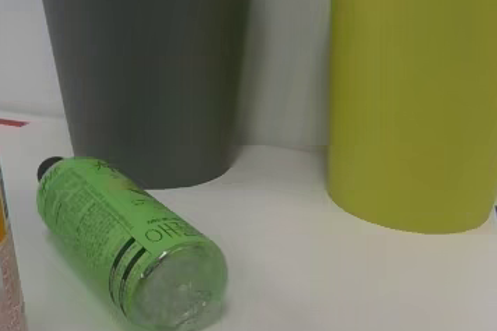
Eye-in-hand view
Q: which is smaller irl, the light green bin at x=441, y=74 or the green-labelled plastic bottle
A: The green-labelled plastic bottle.
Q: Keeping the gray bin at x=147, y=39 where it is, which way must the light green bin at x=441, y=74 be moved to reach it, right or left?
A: Left.
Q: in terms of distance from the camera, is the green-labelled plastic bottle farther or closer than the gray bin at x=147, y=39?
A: Closer.
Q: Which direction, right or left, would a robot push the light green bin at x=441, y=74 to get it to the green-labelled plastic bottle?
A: Left.
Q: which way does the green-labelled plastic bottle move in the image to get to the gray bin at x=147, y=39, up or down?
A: Up.
